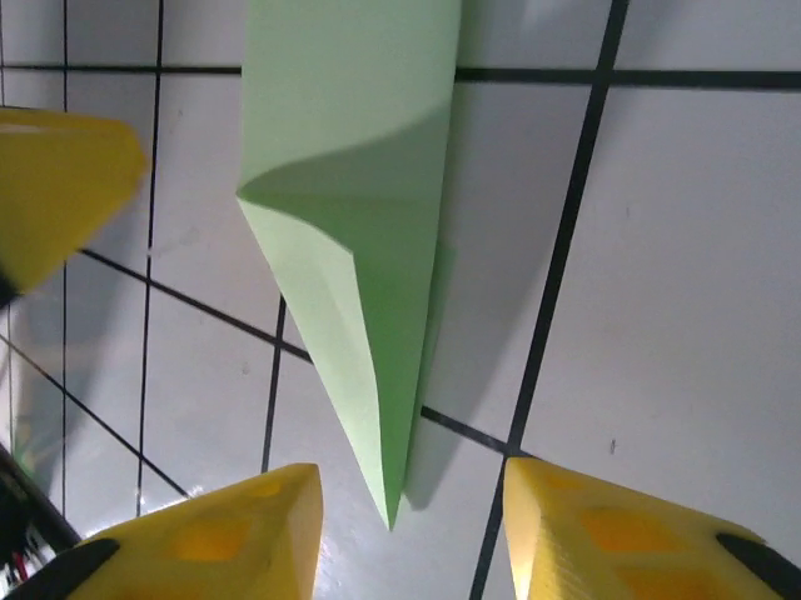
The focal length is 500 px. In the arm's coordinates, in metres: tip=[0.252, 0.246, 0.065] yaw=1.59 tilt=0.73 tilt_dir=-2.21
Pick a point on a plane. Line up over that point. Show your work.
Plane: at (364, 225)
Going straight down, the gripper lands at: (524, 419)
Offset right in the image ≈ -0.051 m
Offset up in the image ≈ 0.057 m
Image right, in the arm's axes = (cos(yaw), sin(yaw)) = (cos(1.59), sin(1.59)) = (-0.019, 1.000)
Image up, in the arm's axes = (-sin(yaw), cos(yaw)) = (-1.000, -0.019)
Move = offset right × image right + offset up × image up = -0.051 × (-0.019, 1.000) + 0.057 × (-1.000, -0.019) = (-0.056, -0.052) m
New position = tip + move = (0.252, 0.246) + (-0.056, -0.052) = (0.196, 0.194) m
Distance to move = √((-0.056)² + (-0.052)²) = 0.076 m
Already lined up (within 0.02 m)? 0.076 ≥ 0.02, so no
